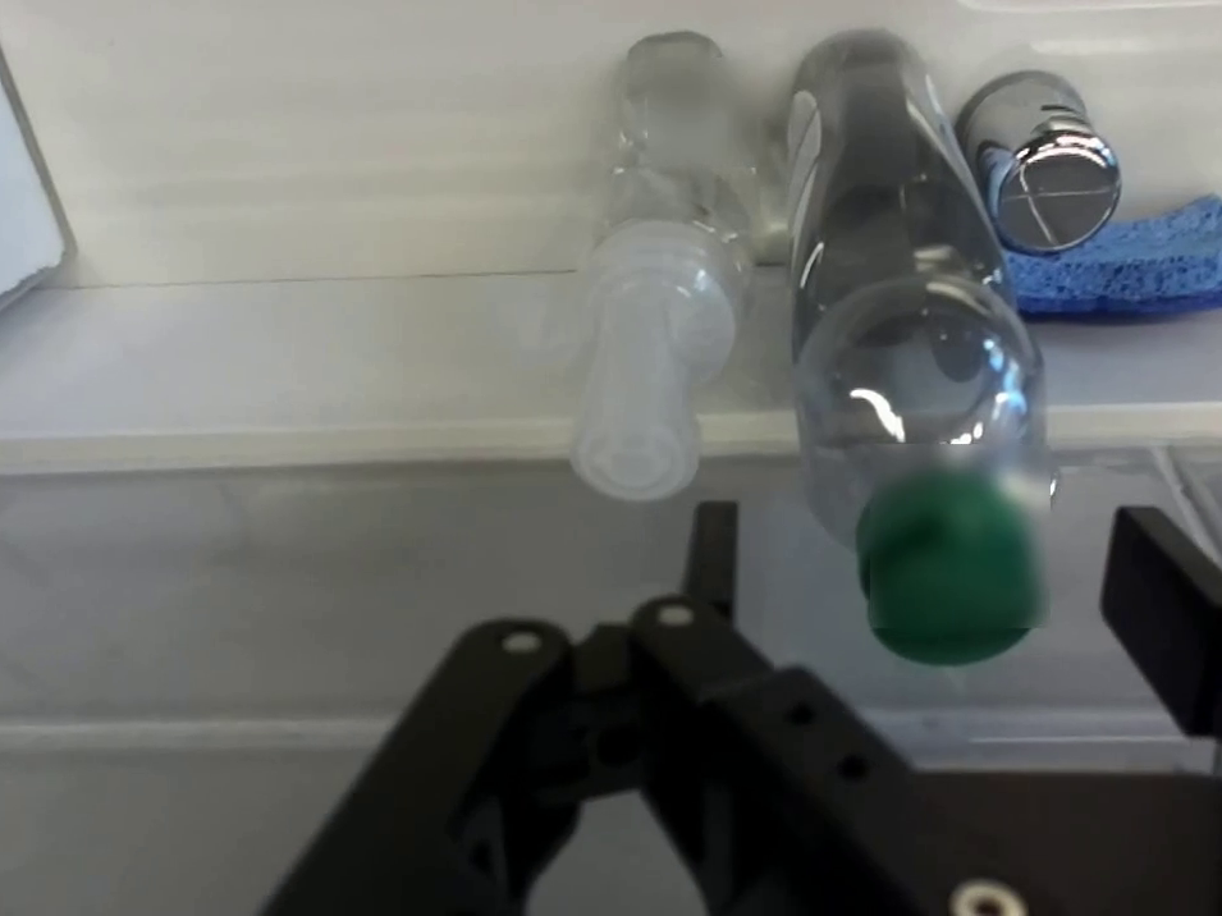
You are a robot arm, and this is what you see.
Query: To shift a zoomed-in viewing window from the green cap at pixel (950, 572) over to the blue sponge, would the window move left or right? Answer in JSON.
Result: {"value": "right"}
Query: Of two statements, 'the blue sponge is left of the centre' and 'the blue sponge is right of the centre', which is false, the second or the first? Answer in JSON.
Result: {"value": "the first"}
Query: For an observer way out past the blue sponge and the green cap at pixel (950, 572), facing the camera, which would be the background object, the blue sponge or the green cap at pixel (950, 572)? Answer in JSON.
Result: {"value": "the green cap"}
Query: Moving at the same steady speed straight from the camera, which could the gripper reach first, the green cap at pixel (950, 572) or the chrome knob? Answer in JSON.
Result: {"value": "the green cap"}
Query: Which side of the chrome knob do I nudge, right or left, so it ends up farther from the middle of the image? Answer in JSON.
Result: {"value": "left"}
